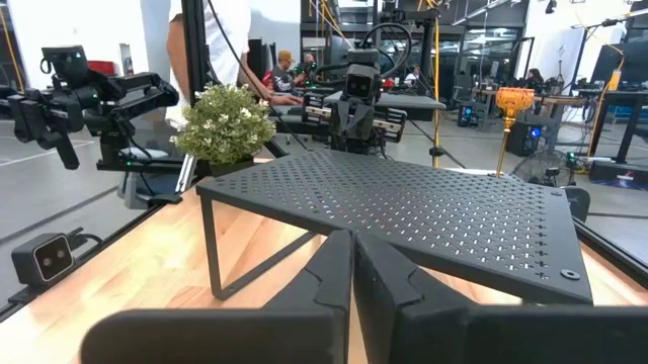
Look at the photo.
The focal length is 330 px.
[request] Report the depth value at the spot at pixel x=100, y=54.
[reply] About 4.10 meters.
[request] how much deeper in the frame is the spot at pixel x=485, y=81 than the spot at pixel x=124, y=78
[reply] Looks like 4.17 meters.
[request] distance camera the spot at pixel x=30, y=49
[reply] Somewhere near 3.93 meters.
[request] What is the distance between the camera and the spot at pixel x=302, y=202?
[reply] The spot at pixel x=302, y=202 sits about 0.29 meters away.
